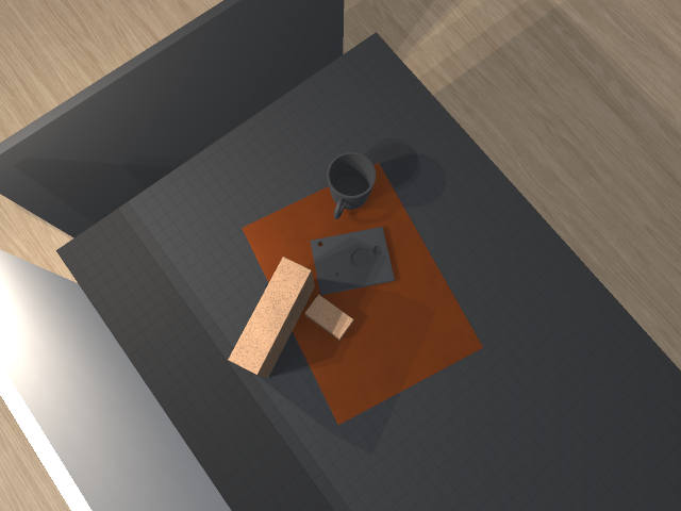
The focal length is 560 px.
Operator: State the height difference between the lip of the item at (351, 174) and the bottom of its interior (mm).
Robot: 87
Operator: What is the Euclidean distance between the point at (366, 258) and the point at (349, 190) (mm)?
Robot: 149
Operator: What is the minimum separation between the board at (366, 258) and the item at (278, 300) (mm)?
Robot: 8
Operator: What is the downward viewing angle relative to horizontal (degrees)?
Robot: 76
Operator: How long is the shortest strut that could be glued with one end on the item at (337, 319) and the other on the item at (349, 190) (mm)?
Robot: 151
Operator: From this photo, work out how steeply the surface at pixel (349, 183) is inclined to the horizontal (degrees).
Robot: 0
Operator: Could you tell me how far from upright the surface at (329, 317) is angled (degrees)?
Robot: 90
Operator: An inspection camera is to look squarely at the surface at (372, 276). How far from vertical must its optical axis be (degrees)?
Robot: 0
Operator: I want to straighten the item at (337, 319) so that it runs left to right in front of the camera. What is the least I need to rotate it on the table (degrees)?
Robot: 36
